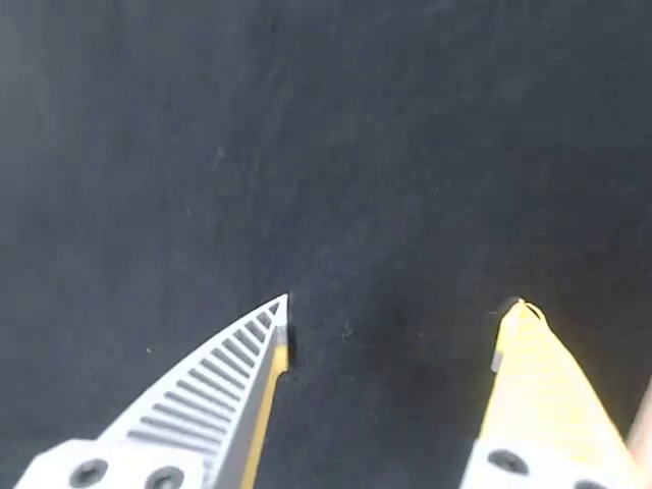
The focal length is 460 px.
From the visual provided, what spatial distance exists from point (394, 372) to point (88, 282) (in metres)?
0.132

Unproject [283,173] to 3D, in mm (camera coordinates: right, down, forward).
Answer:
(-13, -28, 197)

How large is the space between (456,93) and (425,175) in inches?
1.54

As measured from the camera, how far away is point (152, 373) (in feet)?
0.625

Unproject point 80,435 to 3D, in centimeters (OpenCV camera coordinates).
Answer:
(-9.5, 7.9, 18.8)

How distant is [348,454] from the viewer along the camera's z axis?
0.610 ft

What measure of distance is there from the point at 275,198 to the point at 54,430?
13.0 centimetres

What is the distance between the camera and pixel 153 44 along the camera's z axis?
0.660 ft

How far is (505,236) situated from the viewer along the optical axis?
196mm

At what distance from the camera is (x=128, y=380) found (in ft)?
0.624

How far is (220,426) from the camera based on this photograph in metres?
0.085

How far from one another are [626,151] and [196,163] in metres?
0.184

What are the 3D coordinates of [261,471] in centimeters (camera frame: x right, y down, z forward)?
(-2.1, 9.3, 18.6)

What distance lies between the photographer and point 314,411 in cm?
18.8

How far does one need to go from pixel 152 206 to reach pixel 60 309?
2.23 inches

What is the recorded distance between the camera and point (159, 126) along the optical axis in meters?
0.199

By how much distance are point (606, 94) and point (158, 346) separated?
0.719 feet

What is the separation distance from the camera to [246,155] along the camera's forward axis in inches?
7.79
